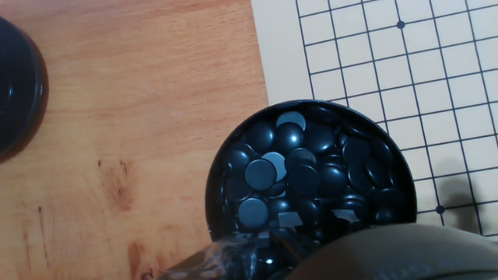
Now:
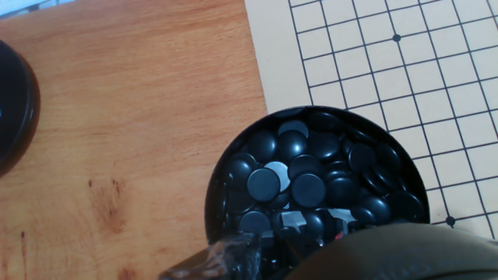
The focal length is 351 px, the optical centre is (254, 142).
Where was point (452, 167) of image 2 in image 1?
[446, 158]
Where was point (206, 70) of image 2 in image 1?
[208, 54]
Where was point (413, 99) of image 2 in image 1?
[413, 89]
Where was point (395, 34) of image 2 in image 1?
[399, 21]
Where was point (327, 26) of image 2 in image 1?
[330, 10]
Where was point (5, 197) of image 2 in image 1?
[21, 174]
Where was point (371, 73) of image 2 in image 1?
[373, 61]
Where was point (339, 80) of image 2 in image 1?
[340, 68]
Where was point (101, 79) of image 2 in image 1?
[106, 61]
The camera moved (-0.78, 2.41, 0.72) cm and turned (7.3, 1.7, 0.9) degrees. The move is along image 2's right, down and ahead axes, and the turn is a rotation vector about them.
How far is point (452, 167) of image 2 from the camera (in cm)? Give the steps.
Same point in image 1: (446, 158)
Lens distortion: small
Corrected for the turn = (446, 158) rotated by (-7.3, -1.7, -0.9) degrees = (436, 200)
Parallax in y = 200 - 167 = 33 px
Pixels from centre = 200 - 142 = 58 px
Depth = (focal length · move down - pixels from centre · move ahead) / parallax = (351 · 2.41 - 58 · 0.72) / 33 = (845.91 - 41.76) / 33 = 804.15 / 33 = 24.4 cm
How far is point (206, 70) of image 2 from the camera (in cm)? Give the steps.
Same point in image 1: (208, 54)
Lens distortion: small
Corrected for the turn = (208, 54) rotated by (-7.3, -1.7, -0.9) degrees = (198, 101)
Parallax in y = 101 - 70 = 31 px
Pixels from centre = 101 - 142 = -41 px
Depth = (focal length · move down - pixels from centre · move ahead) / parallax = (351 · 2.41 - (-41) · 0.72) / 31 = (845.91 - (-29.52)) / 31 = 875.43 / 31 = 28.2 cm
